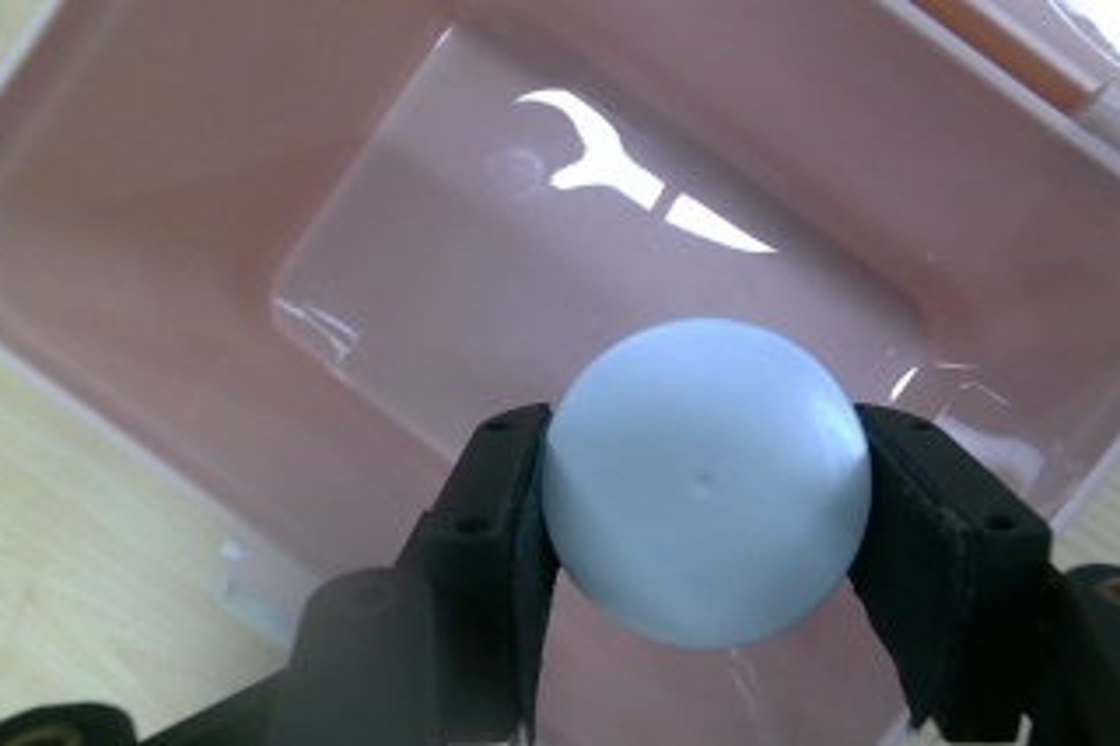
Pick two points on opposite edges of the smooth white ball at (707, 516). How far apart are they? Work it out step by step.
Physical size ≈ 4.0 cm
Edge pixels: (707, 320), (707, 646)
Size in the image = 646 - 320 = 326 px
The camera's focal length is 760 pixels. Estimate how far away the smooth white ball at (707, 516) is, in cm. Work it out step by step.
Depth = focal length * physical size / size in the image = 760 * 4.0 / 326 = 9.3 cm
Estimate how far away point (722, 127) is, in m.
0.262
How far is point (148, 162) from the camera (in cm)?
19.5
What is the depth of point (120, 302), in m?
0.195
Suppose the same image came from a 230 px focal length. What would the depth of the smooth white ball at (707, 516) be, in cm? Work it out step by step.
Depth = focal length * physical size / size in the image = 230 * 4.0 / 326 = 2.8 cm
